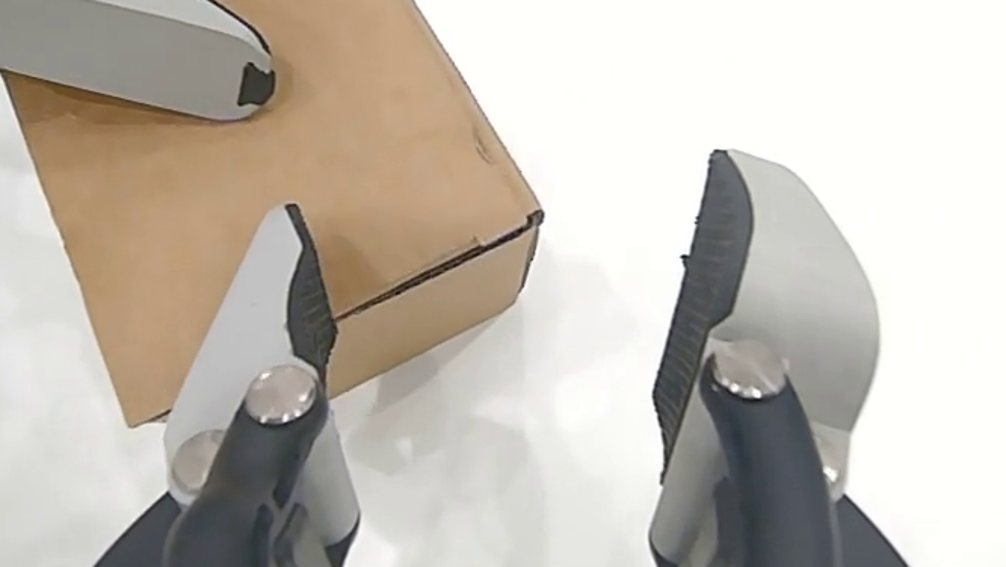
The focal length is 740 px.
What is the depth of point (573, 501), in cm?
20.6
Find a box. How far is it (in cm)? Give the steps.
Location: (422, 215)
Edges: (78, 279), (471, 94)
Size in the image = √((471 - 78)² + (279 - 94)²) = 434 px
Physical size ≈ 8.2 cm
Depth = focal length × physical size / size in the image = 740 × 8.2 / 434 = 14.0 cm
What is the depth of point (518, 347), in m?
0.217
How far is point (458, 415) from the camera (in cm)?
21.1
